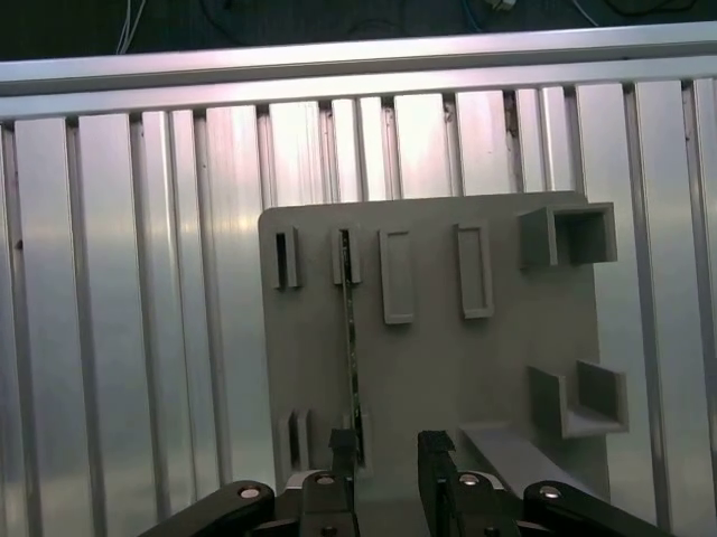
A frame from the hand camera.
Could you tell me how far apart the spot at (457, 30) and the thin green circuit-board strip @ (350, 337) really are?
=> 112 cm
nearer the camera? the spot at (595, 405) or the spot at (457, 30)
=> the spot at (595, 405)
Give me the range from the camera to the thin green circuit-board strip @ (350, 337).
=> 27 cm
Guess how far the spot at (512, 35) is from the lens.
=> 28 cm
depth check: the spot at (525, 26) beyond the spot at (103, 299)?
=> yes
